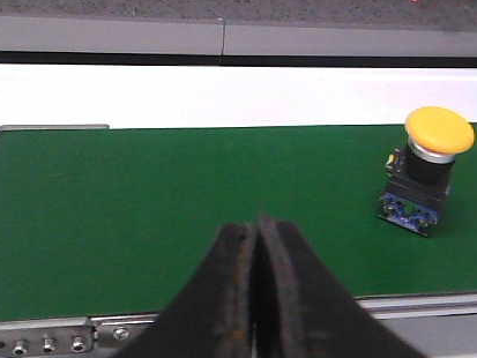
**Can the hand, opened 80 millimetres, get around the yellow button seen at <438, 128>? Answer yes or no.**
Yes

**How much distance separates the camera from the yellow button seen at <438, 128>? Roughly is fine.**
333 millimetres

